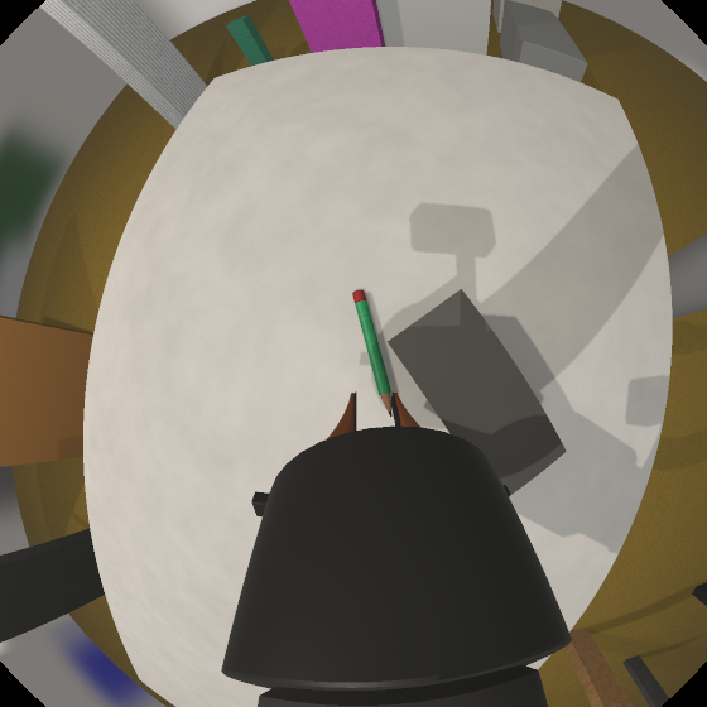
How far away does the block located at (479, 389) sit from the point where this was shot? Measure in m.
roughly 0.148 meters

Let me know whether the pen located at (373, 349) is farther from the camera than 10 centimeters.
yes

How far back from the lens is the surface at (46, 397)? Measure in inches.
roughly 32.3 inches

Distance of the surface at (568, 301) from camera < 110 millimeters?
no

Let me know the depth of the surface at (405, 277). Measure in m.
roughly 0.223 meters

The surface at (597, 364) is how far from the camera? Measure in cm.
roughly 18.2 centimeters

